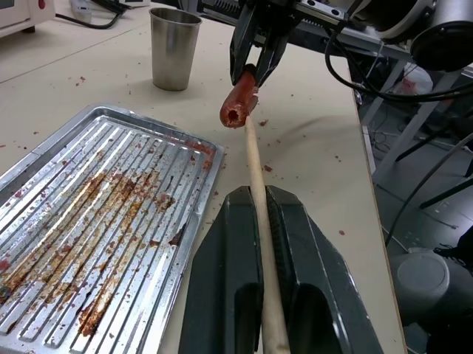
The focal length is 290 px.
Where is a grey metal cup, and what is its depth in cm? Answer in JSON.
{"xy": [174, 27], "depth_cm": 34.2}
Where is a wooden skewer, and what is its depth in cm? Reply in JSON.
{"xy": [273, 324], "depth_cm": 6.2}
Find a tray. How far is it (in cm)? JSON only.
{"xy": [102, 208], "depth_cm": 22.0}
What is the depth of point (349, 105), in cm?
48.7
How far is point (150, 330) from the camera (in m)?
0.16
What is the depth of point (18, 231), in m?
0.19
